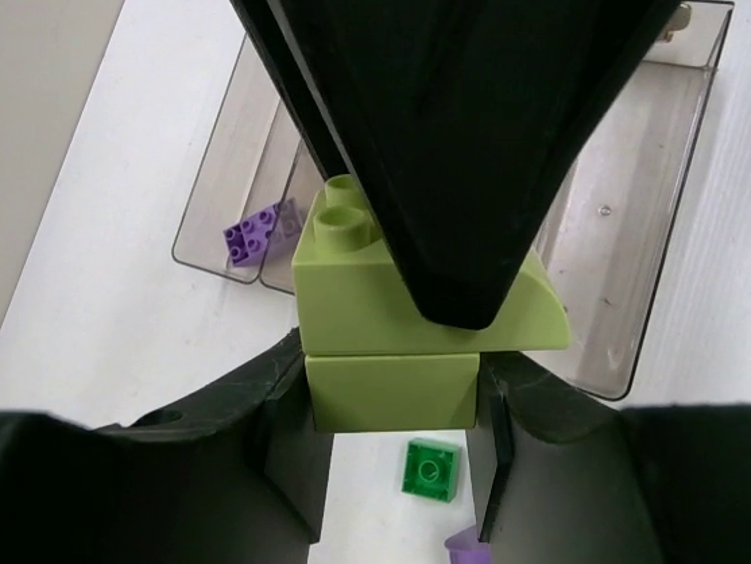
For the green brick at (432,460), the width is 3 cm.
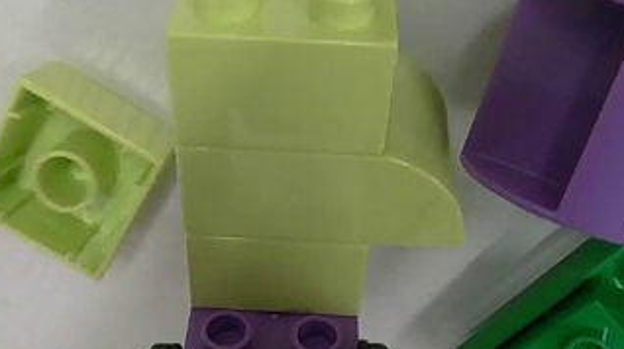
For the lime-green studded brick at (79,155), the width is 3 cm.
